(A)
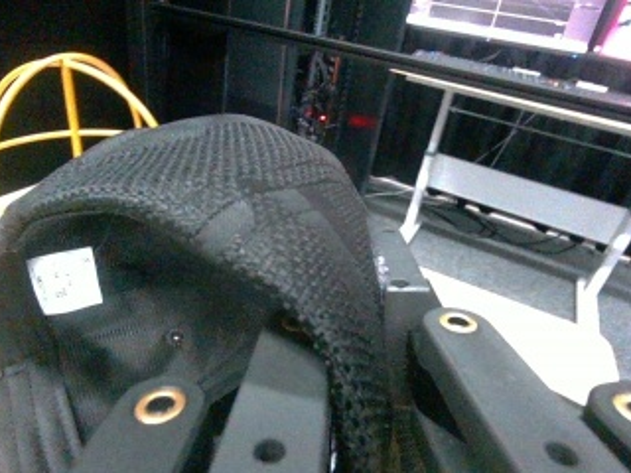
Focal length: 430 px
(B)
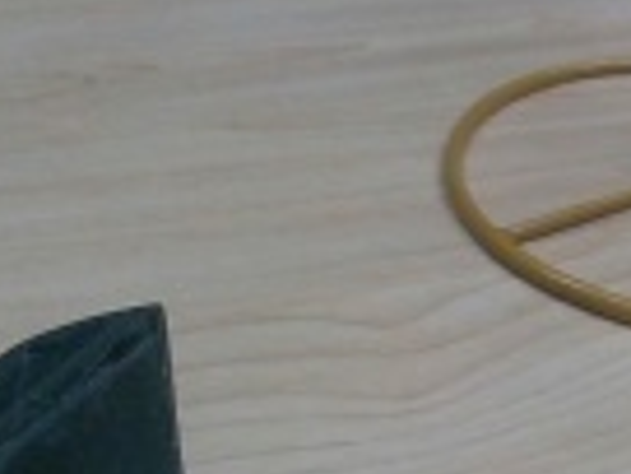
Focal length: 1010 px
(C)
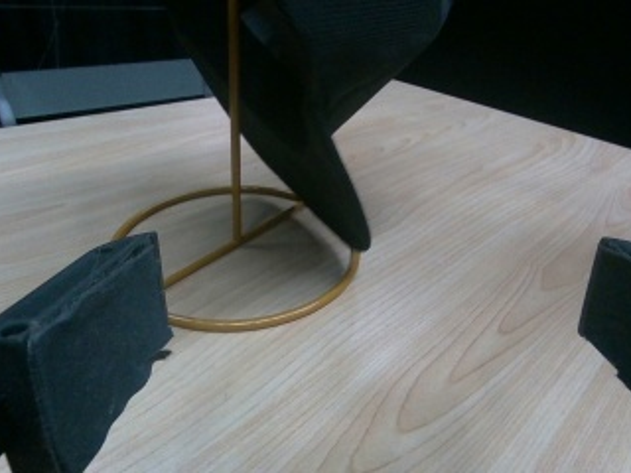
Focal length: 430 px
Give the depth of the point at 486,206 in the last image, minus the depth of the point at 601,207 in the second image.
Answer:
0.3 feet
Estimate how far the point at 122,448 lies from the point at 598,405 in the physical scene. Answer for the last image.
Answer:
0.7 feet
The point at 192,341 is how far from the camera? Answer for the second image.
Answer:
0.8 feet
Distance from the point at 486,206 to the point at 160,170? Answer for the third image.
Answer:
0.9 feet
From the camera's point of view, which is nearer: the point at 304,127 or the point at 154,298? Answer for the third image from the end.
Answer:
the point at 154,298
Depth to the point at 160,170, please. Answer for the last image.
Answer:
1.2 feet
